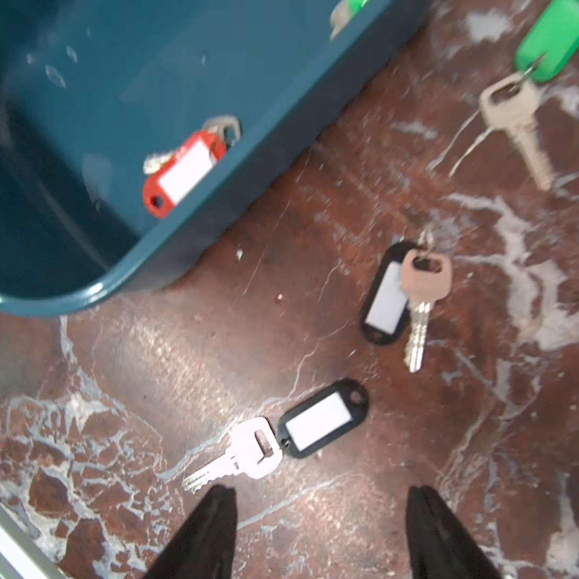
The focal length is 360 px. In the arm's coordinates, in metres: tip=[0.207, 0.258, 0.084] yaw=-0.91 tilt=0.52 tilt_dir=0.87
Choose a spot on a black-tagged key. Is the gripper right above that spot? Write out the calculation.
Black-tagged key: pixel (333, 410)
Going straight down, the gripper lands at: (340, 415)
Error right in the picture ≈ -0.004 m
Error up in the picture ≈ 0.002 m
Picture right, in the arm's axes = (cos(yaw), sin(yaw)) = (cos(-0.91), sin(-0.91)) = (0.614, -0.790)
Picture up, in the arm's axes = (-sin(yaw), cos(yaw)) = (0.790, 0.614)
Move = error right × picture right + error up × picture up = -0.004 × (0.614, -0.790) + 0.002 × (0.790, 0.614) = (-0.001, 0.004) m
New position = tip + move = (0.207, 0.258) + (-0.001, 0.004) = (0.206, 0.262) m
Length of the move = √((-0.001)² + 0.004²) = 0.004 m
Lined up (within 0.02 m)? 0.004 < 0.02, so yes
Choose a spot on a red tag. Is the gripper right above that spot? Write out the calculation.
Red tag: pixel (173, 182)
Going straight down, the gripper lands at: (340, 415)
Error right in the picture ≈ -0.084 m
Error up in the picture ≈ 0.106 m
Picture right, in the arm's axes = (cos(yaw), sin(yaw)) = (cos(-0.91), sin(-0.91)) = (0.614, -0.790)
Picture up, in the arm's axes = (-sin(yaw), cos(yaw)) = (0.790, 0.614)
Move = error right × picture right + error up × picture up = -0.084 × (0.614, -0.790) + 0.106 × (0.790, 0.614) = (0.032, 0.131) m
New position = tip + move = (0.207, 0.258) + (0.032, 0.131) = (0.239, 0.389) m
Length of the move = √(0.032² + 0.131²) = 0.135 m
Lined up (within 0.02 m)? 0.135 ≥ 0.02, so no
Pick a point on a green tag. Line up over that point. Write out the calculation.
Green tag: pixel (574, 11)
Going straight down, the gripper lands at: (340, 415)
Error right in the picture ≈ 0.107 m
Error up in the picture ≈ 0.177 m
Picture right, in the arm's axes = (cos(yaw), sin(yaw)) = (cos(-0.91), sin(-0.91)) = (0.614, -0.790)
Picture up, in the arm's axes = (-sin(yaw), cos(yaw)) = (0.790, 0.614)
Move = error right × picture right + error up × picture up = 0.107 × (0.614, -0.790) + 0.177 × (0.790, 0.614) = (0.206, 0.024) m
New position = tip + move = (0.207, 0.258) + (0.206, 0.024) = (0.413, 0.282) m
Length of the move = √(0.206² + 0.024²) = 0.207 m
Lined up before the move (within 0.02 m)? 0.207 ≥ 0.02, so no
